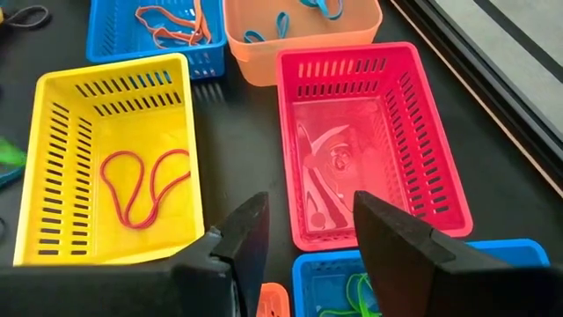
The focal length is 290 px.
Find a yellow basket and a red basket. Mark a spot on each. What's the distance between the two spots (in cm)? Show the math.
Yellow basket: at (106, 158), depth ≈ 24.8 cm
Red basket: at (361, 140), depth ≈ 25.8 cm
Offset across the image ≈ 22.5 cm
Depth offset = 25.8 - 24.8 = 1.0 cm
Straight-line distance = √(offset across the image² + depth offset²) = √(22.5² + 1.0²) = 22.5 cm
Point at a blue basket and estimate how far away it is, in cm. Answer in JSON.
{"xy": [335, 280], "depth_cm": 21.6}
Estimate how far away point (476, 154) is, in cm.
25.8
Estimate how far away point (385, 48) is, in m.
0.229
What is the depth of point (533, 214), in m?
0.238
